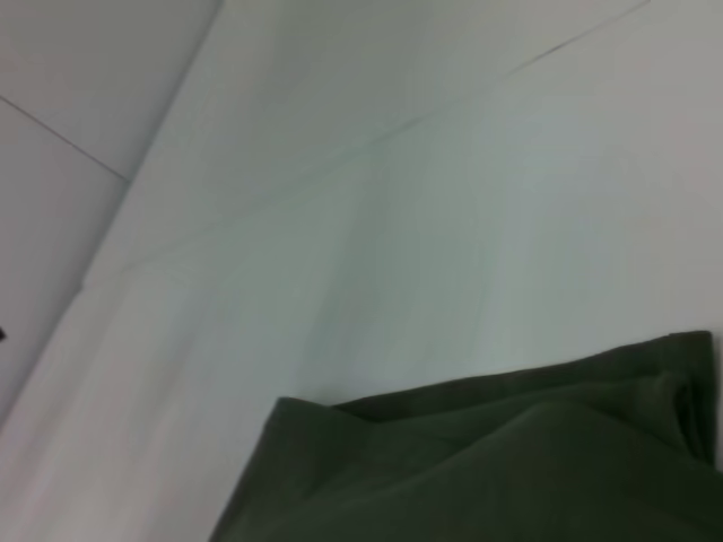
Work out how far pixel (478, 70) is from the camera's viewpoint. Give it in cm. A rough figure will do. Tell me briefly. I'd estimate 47 cm.
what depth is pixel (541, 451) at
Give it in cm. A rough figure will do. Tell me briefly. 23 cm from the camera.
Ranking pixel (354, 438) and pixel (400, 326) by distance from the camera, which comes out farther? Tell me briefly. It would be pixel (400, 326).
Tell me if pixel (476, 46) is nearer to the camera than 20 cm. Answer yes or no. no
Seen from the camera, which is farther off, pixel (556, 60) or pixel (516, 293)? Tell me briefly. That would be pixel (556, 60).
